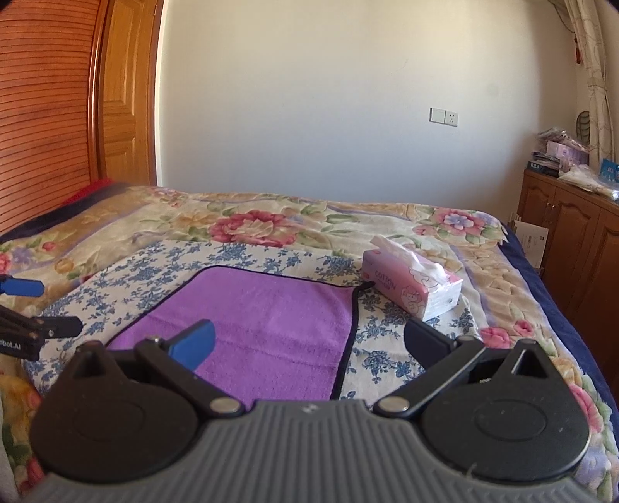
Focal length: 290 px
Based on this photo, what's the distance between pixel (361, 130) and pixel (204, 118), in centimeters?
It's about 103.3 cm.
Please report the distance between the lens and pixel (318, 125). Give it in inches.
Close to 61.4 in.
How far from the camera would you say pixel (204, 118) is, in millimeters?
Roughly 1663 mm.
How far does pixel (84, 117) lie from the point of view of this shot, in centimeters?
Depth: 72.1 cm.
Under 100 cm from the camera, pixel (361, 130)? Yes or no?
no
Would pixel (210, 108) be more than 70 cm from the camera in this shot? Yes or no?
yes
